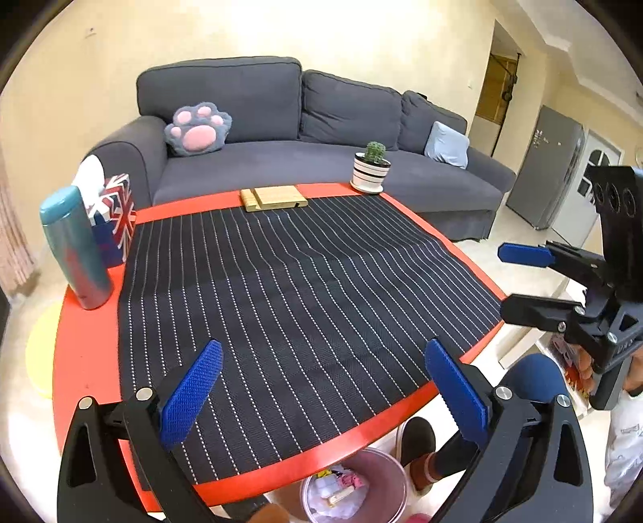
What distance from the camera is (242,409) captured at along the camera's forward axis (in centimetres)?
19.5

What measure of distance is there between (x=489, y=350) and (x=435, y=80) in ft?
6.579

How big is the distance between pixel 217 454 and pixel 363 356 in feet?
0.603

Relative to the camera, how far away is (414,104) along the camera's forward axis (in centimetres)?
121.0

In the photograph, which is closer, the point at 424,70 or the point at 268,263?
the point at 268,263

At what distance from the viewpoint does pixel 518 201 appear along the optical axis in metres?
2.538

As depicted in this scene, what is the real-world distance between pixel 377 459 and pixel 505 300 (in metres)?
0.472

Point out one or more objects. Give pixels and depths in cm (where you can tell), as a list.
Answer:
- potted cactus (371,167): 55.7 cm
- grey sofa (305,153): 93.8 cm
- striped mat (289,306): 30.0 cm
- Union Jack tissue box (114,221): 26.0 cm
- wooden stand (273,197): 48.1 cm
- teal bottle (74,250)

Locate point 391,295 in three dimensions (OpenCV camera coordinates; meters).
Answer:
(0.097, 0.033, 0.346)

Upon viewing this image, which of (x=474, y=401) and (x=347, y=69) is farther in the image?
(x=347, y=69)

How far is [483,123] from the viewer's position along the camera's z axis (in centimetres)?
255.7

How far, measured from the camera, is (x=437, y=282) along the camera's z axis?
1.265 ft

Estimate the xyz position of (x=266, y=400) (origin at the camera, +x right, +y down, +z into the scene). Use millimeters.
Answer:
(-55, 121, 208)

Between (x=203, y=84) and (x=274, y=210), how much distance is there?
81.0 cm

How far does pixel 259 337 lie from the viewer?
0.260 metres

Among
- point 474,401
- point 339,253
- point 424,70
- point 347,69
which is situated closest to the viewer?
point 474,401

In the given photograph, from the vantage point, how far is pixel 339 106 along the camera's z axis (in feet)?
3.501

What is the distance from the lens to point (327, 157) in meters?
0.936
